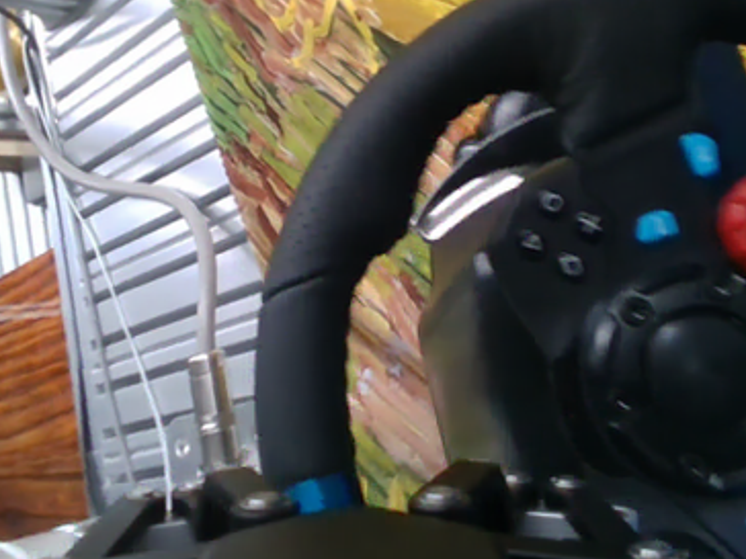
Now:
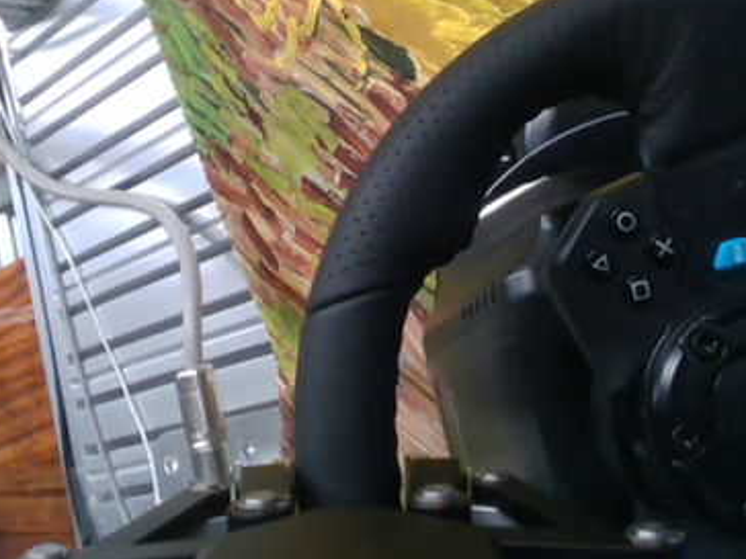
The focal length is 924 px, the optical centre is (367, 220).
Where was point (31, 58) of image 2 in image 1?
[67, 56]
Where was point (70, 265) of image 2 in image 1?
[96, 254]
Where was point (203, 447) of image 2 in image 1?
[212, 429]
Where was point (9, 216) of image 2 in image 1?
[42, 208]
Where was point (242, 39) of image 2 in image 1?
[263, 40]
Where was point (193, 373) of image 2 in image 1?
[205, 357]
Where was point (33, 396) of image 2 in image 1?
[58, 382]
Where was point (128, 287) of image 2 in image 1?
[148, 276]
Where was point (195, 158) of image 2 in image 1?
[216, 153]
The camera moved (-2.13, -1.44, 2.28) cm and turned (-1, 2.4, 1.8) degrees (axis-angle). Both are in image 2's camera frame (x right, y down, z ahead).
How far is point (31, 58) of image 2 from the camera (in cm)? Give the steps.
Match in image 1: (67, 56)
Lens distortion: small
Without the rotation = (67, 56) rotated by (1, -2.4, -1.8) degrees = (17, 47)
Disparity in x = 17 - 31 = -14 px
Pixels from centre = 17 - 367 = -350 px
Depth = (focal length * move right - pixels from centre * move ahead) / disparity = (924 * (-2.13) - (-350) * 2.28) / (-14) = (-1968.12 - (-798)) / (-14) = -1170.12 / (-14) = 83.6 cm
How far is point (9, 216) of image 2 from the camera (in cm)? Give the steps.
Match in image 1: (42, 208)
Lens distortion: small
Without the rotation = (42, 208) rotated by (1, -2.4, -1.8) degrees = (-3, 203)
Disparity in y = 203 - 216 = -13 px
Pixels from centre = 203 - 220 = -17 px
Depth = (focal length * move down - pixels from centre * move ahead) / disparity = (924 * (-1.44) - (-17) * 2.28) / (-13) = (-1330.56 - (-38.76)) / (-13) = -1291.8 / (-13) = 99.4 cm
